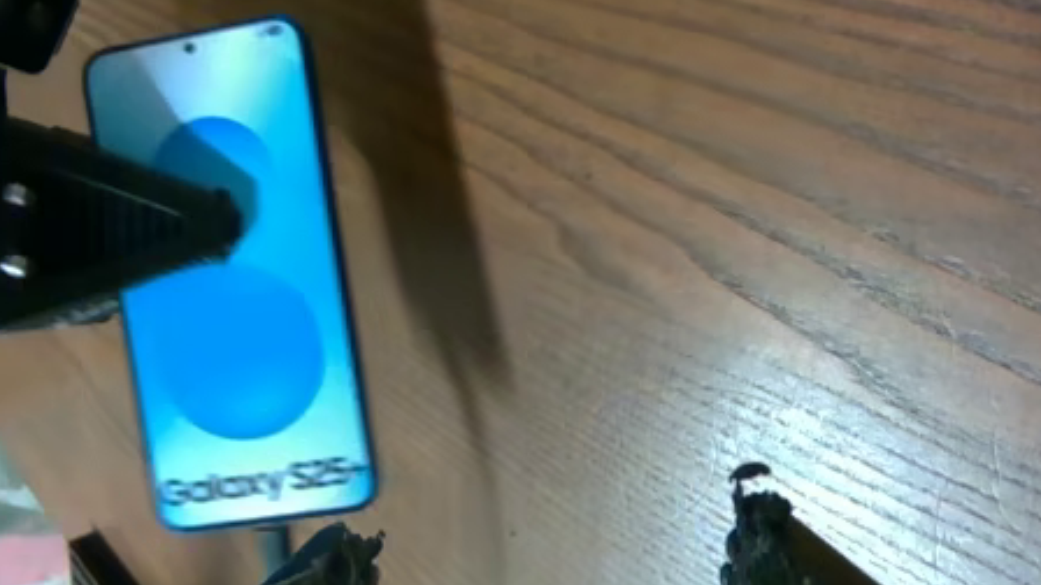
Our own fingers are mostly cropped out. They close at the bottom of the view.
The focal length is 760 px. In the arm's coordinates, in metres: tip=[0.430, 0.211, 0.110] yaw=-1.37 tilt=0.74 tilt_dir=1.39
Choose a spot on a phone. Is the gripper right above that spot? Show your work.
Phone: pixel (205, 105)
Spot straight below the gripper: (837, 379)
Offset right in the picture ≈ -0.177 m
Offset up in the picture ≈ 0.070 m
Picture right, in the arm's axes = (cos(yaw), sin(yaw)) = (cos(-1.37), sin(-1.37)) = (0.199, -0.980)
Picture up, in the arm's axes = (-sin(yaw), cos(yaw)) = (0.980, 0.199)
Move = offset right · picture right + offset up · picture up = -0.177 · (0.199, -0.980) + 0.070 · (0.980, 0.199) = (0.033, 0.187) m
New position = tip + move = (0.430, 0.211) + (0.033, 0.187) = (0.463, 0.398) m
Length of the move = √(0.033² + 0.187²) = 0.190 m
Lined up (within 0.02 m)? 0.190 ≥ 0.02, so no
